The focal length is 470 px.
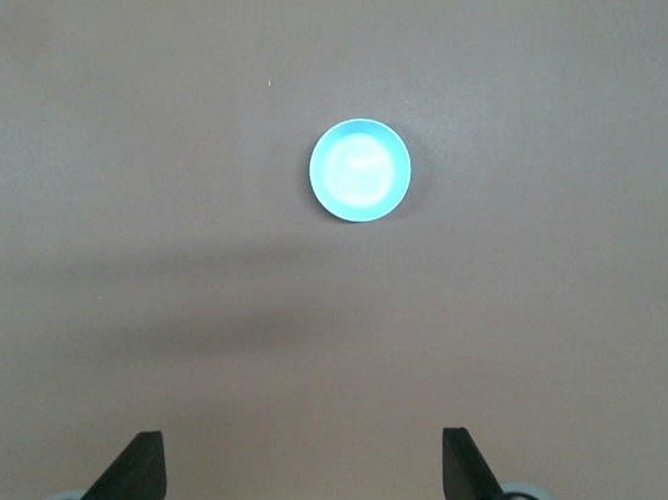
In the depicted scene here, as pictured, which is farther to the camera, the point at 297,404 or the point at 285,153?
the point at 297,404

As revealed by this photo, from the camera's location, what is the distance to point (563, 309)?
0.626 metres

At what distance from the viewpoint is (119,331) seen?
0.635 meters

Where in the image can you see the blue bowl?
[360,170]

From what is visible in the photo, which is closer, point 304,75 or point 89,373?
point 304,75

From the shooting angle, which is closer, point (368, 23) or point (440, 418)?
point (368, 23)

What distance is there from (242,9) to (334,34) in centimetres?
11.4

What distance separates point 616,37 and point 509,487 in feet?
2.011

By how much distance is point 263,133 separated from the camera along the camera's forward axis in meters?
0.595

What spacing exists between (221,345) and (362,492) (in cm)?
29.5

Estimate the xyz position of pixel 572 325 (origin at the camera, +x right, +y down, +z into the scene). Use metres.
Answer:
(0.320, 0.101, 0.629)

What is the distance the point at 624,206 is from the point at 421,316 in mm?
296

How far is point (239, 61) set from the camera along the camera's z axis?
582 millimetres

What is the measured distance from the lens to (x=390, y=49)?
579 millimetres

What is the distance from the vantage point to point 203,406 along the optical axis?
651 mm

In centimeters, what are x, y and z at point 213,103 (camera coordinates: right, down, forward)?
(-14.9, -18.2, 58.9)

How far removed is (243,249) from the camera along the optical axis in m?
0.617

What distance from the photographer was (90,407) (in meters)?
0.653
